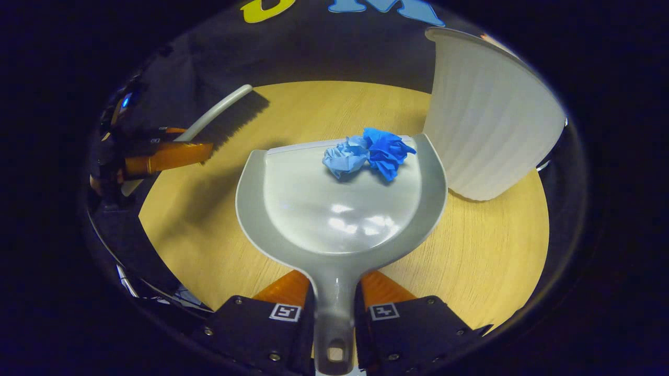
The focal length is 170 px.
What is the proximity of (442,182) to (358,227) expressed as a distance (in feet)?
0.30

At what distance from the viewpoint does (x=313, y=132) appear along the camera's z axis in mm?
256

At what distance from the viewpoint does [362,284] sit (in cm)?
9.8

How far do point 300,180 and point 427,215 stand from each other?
133mm

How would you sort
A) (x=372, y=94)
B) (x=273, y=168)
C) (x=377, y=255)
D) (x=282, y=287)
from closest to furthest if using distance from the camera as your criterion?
(x=282, y=287), (x=377, y=255), (x=273, y=168), (x=372, y=94)

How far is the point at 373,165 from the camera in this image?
0.16m

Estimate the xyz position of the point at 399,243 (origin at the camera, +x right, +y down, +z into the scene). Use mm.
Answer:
(56, 51, 132)

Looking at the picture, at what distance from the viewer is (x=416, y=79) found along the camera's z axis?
0.35 m

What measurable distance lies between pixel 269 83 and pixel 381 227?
0.69 metres

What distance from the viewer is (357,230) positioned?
14.9 cm

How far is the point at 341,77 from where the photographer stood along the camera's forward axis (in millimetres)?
425

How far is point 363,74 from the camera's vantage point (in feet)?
1.32

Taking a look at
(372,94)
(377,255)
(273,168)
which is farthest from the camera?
(372,94)

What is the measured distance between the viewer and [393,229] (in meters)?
0.14

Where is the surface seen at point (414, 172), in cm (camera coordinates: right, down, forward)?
(8.3, -2.3, 16.1)

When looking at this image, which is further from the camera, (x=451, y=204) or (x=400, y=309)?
(x=451, y=204)

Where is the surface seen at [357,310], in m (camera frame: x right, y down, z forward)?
(0.012, 0.075, 0.071)

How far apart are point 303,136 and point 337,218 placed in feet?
0.57

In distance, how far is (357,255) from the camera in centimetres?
13.8

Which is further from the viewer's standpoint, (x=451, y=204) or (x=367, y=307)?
(x=451, y=204)

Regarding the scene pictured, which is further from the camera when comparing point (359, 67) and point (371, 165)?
point (359, 67)

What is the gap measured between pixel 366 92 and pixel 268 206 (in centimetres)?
34.6

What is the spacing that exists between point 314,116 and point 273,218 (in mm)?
227
